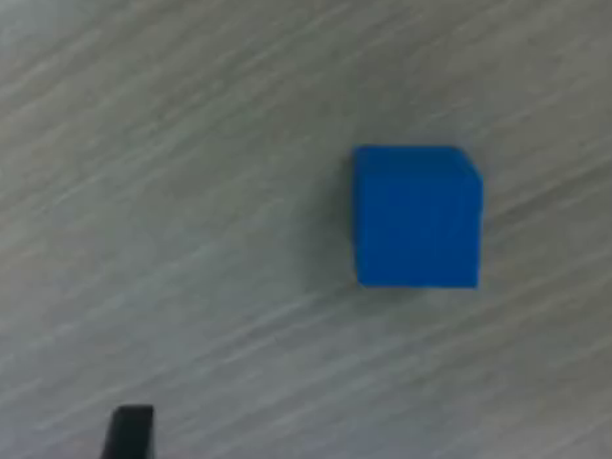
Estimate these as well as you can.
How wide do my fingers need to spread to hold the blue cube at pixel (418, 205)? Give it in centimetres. 2.6 centimetres
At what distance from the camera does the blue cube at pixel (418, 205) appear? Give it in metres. 0.170 metres
